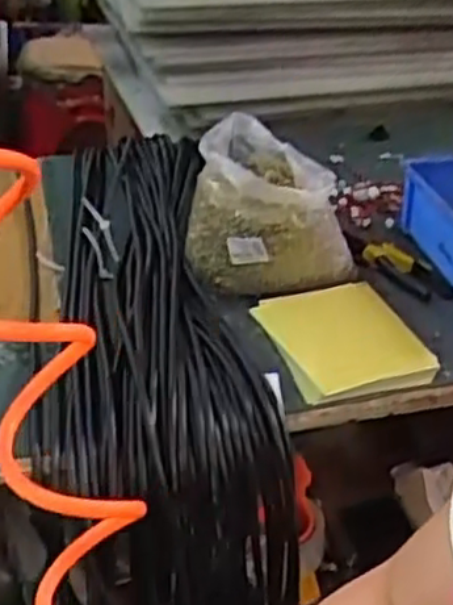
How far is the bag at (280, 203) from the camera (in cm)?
99.8
